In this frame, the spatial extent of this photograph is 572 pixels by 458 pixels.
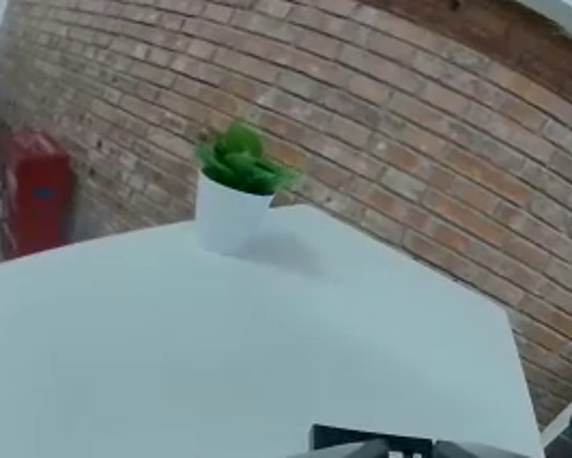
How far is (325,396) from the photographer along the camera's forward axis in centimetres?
28.4

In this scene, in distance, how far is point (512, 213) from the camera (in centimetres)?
65.0

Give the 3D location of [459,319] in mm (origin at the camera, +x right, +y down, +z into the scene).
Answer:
(311, 165, 520)

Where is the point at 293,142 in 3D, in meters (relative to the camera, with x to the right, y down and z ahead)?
(0.014, -0.230, 0.894)

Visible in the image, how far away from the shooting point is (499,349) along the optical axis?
45.1cm

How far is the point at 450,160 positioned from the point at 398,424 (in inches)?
25.27

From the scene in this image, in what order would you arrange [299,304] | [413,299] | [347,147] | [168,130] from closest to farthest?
[299,304]
[413,299]
[347,147]
[168,130]

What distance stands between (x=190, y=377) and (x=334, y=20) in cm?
87.3

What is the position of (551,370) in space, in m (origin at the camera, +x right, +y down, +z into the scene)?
(0.706, 0.386, 0.627)

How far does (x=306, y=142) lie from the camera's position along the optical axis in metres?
0.877

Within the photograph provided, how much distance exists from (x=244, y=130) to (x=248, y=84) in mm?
583

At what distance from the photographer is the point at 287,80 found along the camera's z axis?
0.882m

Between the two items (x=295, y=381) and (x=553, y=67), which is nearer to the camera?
(x=295, y=381)

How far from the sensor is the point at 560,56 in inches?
21.62

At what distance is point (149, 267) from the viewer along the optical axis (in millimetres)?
404

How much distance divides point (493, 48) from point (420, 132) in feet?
0.899

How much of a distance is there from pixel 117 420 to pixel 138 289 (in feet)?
0.546

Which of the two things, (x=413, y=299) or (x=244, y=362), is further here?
(x=413, y=299)

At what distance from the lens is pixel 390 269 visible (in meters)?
0.650

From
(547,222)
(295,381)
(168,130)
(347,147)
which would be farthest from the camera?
(168,130)

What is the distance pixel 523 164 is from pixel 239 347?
28.42 inches

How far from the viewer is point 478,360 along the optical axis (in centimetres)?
40.2

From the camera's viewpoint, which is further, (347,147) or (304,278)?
(347,147)
